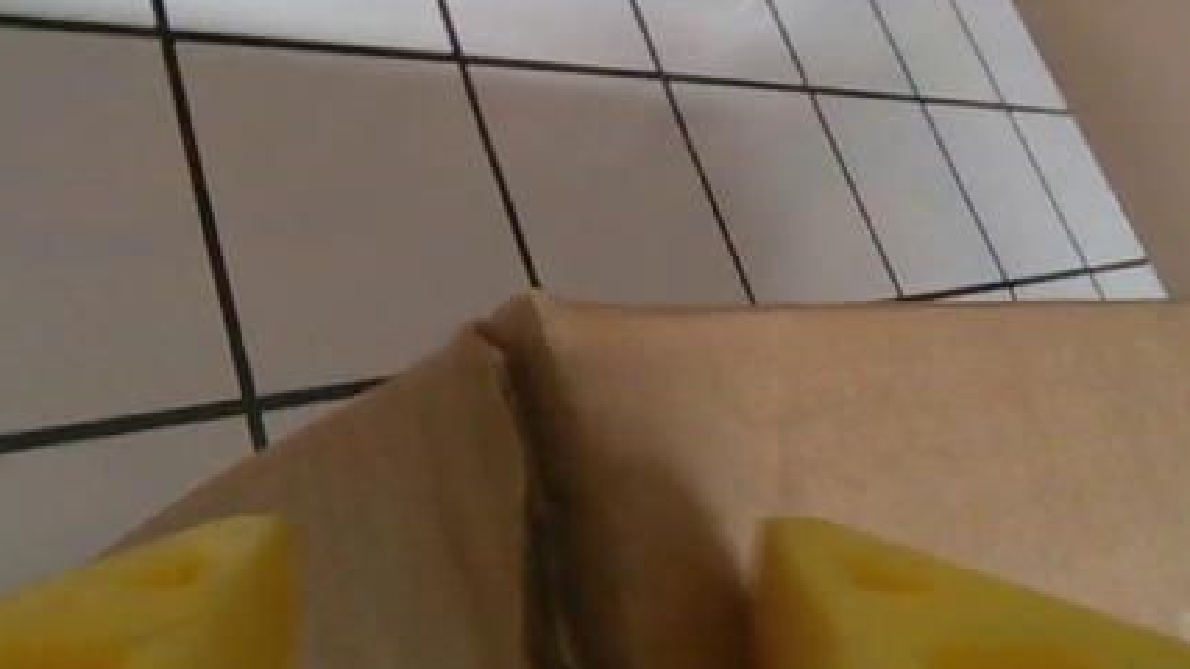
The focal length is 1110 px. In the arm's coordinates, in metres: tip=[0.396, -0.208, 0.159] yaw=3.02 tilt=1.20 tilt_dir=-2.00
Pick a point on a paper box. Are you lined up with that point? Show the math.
Paper box: at (960, 447)
Where the gripper would land if lowered straight down: (521, 575)
Gap right in the image ≈ 0.051 m
Gap up in the image ≈ 0.020 m
Image right, in the arm's axes = (cos(yaw), sin(yaw)) = (cos(3.02), sin(3.02)) = (-0.993, 0.121)
Image up, in the arm's axes = (-sin(yaw), cos(yaw)) = (-0.121, -0.993)
Move = gap right * image right + gap up * image up = 0.051 * (-0.993, 0.121) + 0.020 * (-0.121, -0.993) = (-0.053, -0.014) m
Goal = tip + move = (0.396, -0.208) + (-0.053, -0.014) = (0.343, -0.222) m
Length of the move = sqrt((-0.053)^2 + (-0.014)^2) = 0.055 m
Lined up (within 0.02 m)? 0.055 >= 0.02, so no
